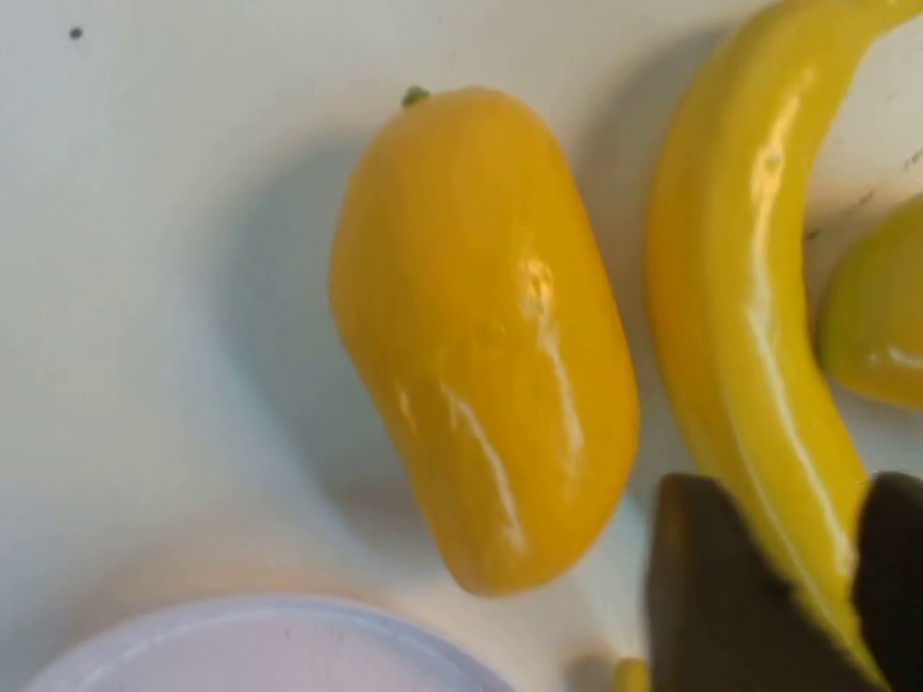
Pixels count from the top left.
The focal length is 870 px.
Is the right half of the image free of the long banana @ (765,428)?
No
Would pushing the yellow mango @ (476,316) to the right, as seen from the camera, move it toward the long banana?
Yes
